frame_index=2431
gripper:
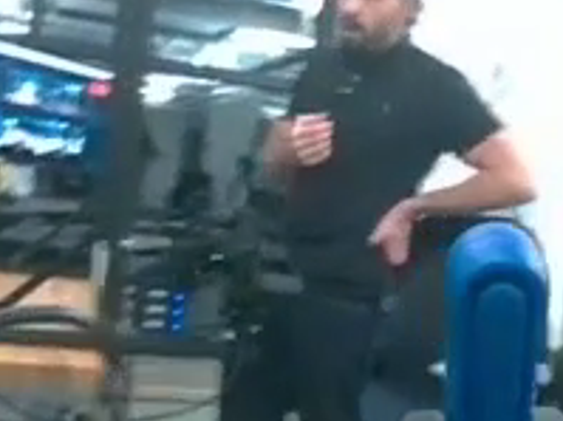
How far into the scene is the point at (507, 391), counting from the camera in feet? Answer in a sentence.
The z-distance from the camera to the point at (507, 391) is 0.3 feet.
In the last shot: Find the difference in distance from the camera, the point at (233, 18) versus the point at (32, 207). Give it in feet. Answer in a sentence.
The point at (233, 18) is farther from the camera than the point at (32, 207) by 5.9 feet.
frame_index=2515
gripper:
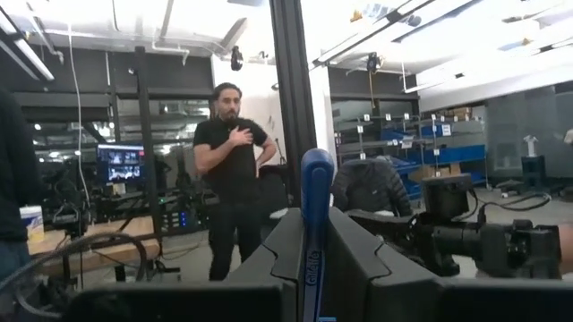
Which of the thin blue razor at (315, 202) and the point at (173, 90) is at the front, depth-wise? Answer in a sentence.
Weighing the thin blue razor at (315, 202) against the point at (173, 90) for camera distance, the nearer is the thin blue razor at (315, 202).
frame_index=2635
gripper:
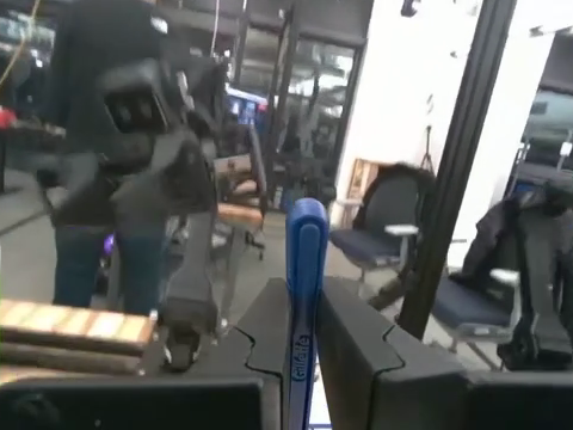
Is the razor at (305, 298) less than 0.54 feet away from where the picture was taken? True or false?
True.
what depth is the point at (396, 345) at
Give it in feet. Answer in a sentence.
The photo places the point at (396, 345) at a depth of 0.2 feet.
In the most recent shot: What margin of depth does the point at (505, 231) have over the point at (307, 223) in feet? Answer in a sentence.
The additional distance from the camera to the point at (505, 231), beyond the point at (307, 223), is 6.5 feet.
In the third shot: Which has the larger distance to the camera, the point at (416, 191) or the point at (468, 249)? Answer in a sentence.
Between the point at (416, 191) and the point at (468, 249), the greater distance from the camera belongs to the point at (416, 191).
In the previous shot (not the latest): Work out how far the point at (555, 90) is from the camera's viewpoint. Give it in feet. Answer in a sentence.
Along the camera's viewing axis, the point at (555, 90) is 14.5 feet out.
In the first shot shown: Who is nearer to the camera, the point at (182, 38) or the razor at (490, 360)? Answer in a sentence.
The point at (182, 38) and the razor at (490, 360) differ in depth, and the closer of them is the razor at (490, 360).
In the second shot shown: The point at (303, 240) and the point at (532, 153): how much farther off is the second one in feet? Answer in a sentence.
From the viewpoint, the point at (532, 153) is farther than the point at (303, 240) by approximately 14.8 feet.
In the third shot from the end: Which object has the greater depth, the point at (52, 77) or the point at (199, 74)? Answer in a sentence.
As for the point at (52, 77) and the point at (199, 74), the farther away is the point at (199, 74).
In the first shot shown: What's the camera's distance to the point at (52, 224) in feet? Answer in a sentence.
The point at (52, 224) appears at a camera distance of 9.2 feet.
